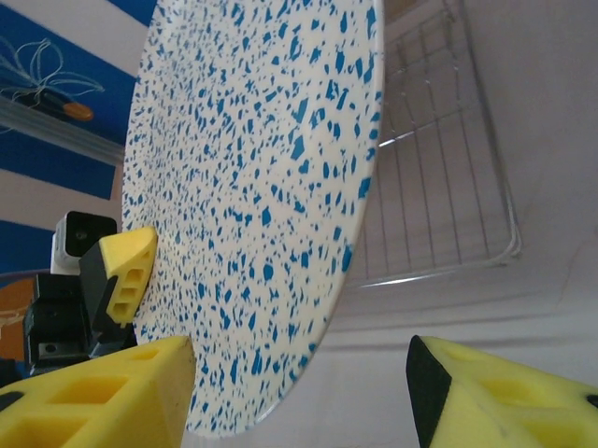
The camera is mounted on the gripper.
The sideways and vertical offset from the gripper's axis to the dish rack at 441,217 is 0.169 metres to the right and 0.118 metres down.
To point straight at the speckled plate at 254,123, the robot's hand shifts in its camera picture up.
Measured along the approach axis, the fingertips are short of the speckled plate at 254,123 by 0.076 metres.
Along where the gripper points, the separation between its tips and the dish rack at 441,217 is 0.330 metres.
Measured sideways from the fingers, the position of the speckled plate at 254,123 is 0.019 metres to the left.
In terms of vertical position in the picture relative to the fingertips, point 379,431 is further down.
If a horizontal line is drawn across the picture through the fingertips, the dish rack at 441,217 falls above it.
